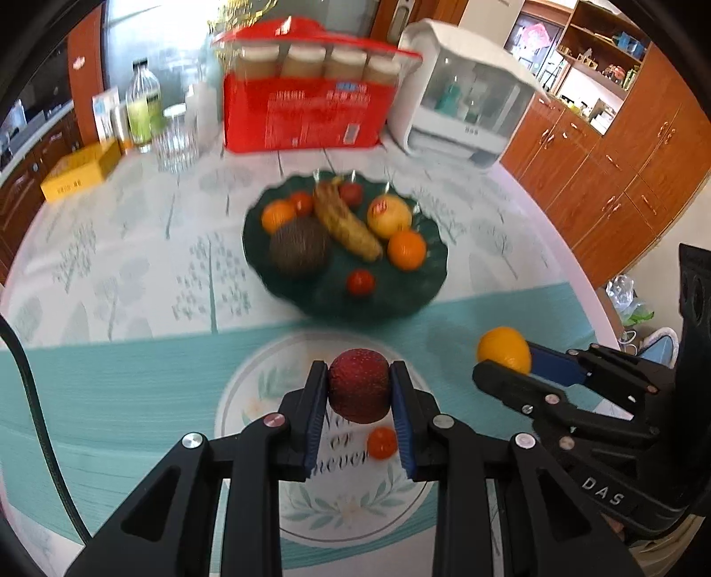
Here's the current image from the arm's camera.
So how far away from us is the spot at (123,267) in this picture? Tell me briefly.
Answer: Depth: 240 mm.
Note to self: check how much farther the spot at (390,72) is from the camera than the spot at (481,424). Tell me briefly.
Answer: It's 80 mm farther away.
Distance of the spot at (321,168) from the lens? Tell me briefly.
Answer: Depth: 405 mm.
In terms of distance to the camera, which is greater: the spot at (397,344) or the spot at (496,108)? Tell me briefly.
Answer: The spot at (496,108) lies farther out.
What distance separates the spot at (321,168) from the spot at (390,72)? Tell me briefly.
Answer: approx 208 mm
